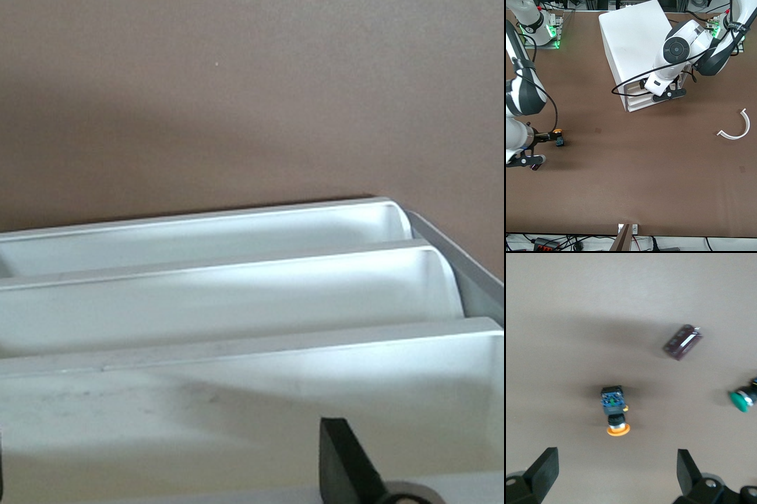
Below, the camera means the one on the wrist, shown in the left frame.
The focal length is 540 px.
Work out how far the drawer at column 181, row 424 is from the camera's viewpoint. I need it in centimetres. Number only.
20.6

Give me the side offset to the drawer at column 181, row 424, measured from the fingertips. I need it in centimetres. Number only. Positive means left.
-0.4

